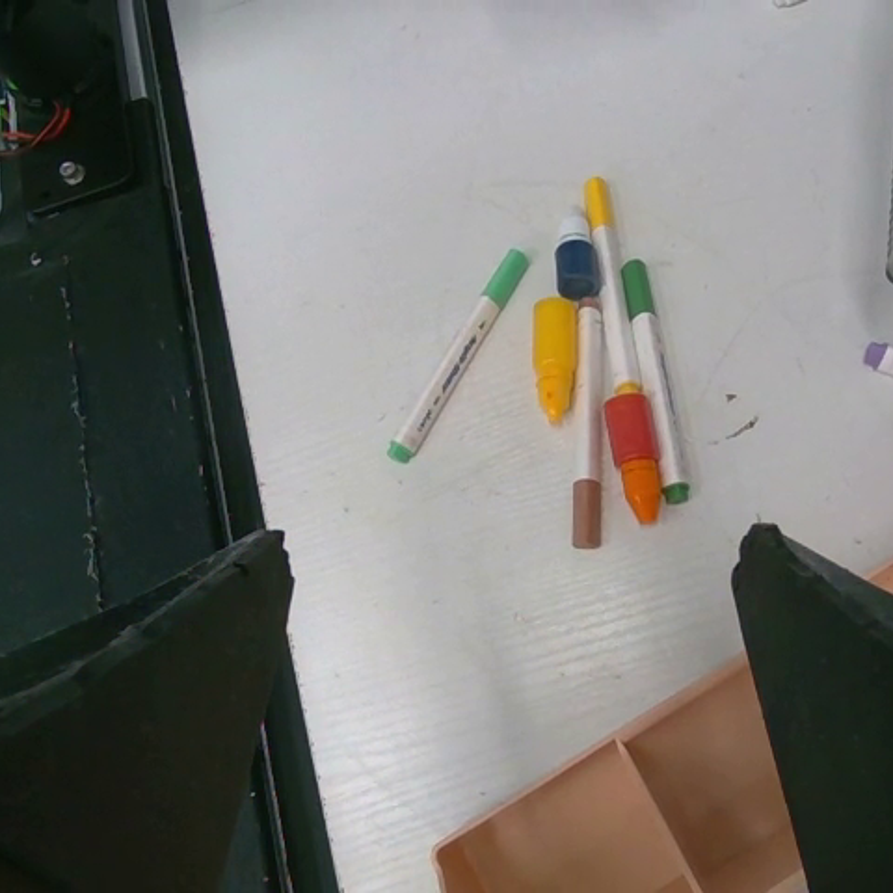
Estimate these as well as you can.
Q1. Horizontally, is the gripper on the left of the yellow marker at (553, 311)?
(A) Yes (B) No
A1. A

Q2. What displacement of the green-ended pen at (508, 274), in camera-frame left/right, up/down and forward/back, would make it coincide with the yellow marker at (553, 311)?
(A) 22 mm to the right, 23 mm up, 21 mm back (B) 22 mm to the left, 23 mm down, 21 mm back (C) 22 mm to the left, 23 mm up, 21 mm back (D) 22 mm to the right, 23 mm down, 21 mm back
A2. D

